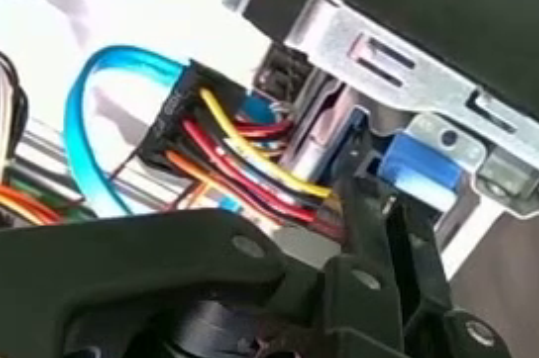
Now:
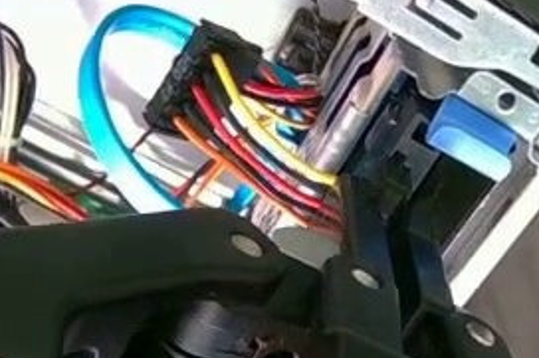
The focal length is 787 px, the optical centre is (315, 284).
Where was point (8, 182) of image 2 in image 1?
[2, 202]
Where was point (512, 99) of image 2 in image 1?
[454, 137]
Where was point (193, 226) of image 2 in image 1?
on the gripper
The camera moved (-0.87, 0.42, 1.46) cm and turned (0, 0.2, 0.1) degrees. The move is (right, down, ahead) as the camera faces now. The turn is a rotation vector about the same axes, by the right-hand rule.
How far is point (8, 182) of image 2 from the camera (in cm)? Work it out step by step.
In image 1: (2, 202)
Lens distortion: small
Corrected for the turn = (2, 202) rotated by (0, -0.2, -0.1) degrees = (-1, 202)
Shift in y = 202 - 182 = 20 px
Pixels from centre = 202 - 284 = -82 px
Depth = (focal length * move down - pixels from centre * move ahead) / shift = (787 * 0.42 - (-82) * 1.46) / 20 = (330.54 - (-119.72)) / 20 = 450.26 / 20 = 22.5 cm
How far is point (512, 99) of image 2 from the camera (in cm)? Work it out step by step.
In image 1: (454, 137)
Lens distortion: small
Corrected for the turn = (454, 137) rotated by (0, -0.2, -0.1) degrees = (451, 137)
Shift in x = 451 - 512 = -61 px
Pixels from centre = 451 - 315 = 136 px
Depth = (focal length * move right - pixels from centre * move ahead) / shift = (787 * (-0.87) - 136 * 1.46) / (-61) = (-684.69 - 198.56) / (-61) = -883.25 / (-61) = 14.5 cm
